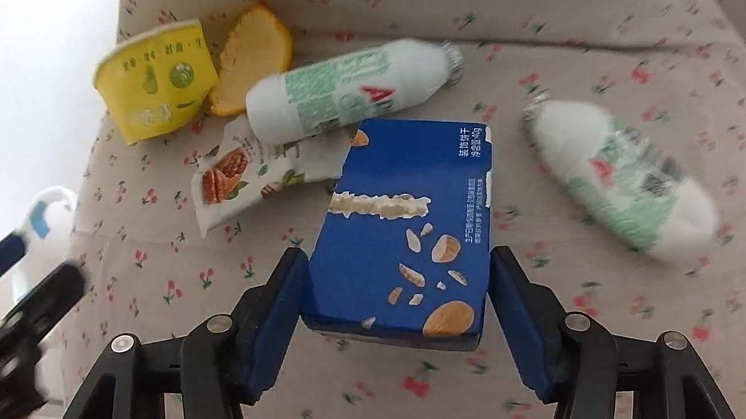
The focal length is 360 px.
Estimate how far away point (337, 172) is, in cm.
18.6
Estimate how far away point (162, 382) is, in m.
0.057
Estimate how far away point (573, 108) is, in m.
0.157
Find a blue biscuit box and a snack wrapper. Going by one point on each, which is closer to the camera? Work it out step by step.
Blue biscuit box: pixel (401, 258), depth ≈ 10.9 cm
Snack wrapper: pixel (250, 169), depth ≈ 18.5 cm
Depths: 10.9 < 18.5
Closer to the camera: blue biscuit box
